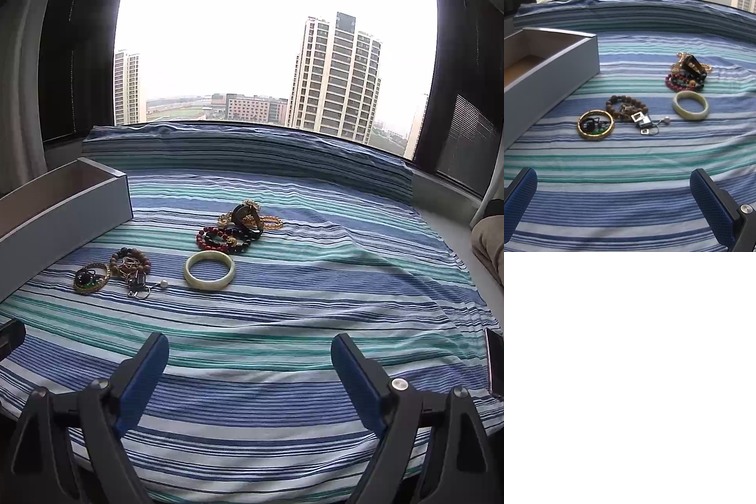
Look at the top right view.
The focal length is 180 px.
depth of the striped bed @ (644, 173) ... 261 millimetres.
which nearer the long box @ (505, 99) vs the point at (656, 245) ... The point at (656, 245).
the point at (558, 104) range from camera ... 355 millimetres.
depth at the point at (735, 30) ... 641 millimetres.
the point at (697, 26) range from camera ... 646 millimetres.
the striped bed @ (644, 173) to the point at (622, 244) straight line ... 107 millimetres.
